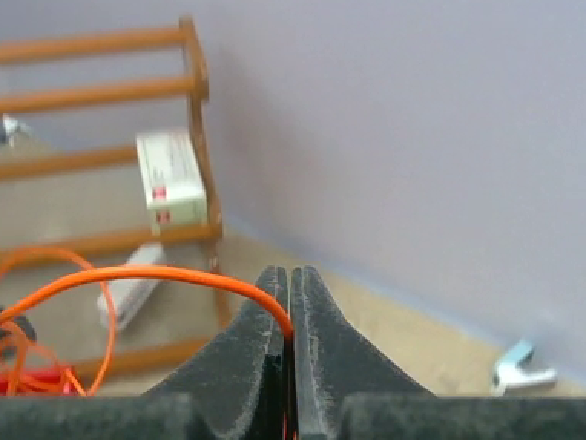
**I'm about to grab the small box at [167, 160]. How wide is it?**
approx. 5.3 cm

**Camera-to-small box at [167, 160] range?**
approx. 65.3 cm

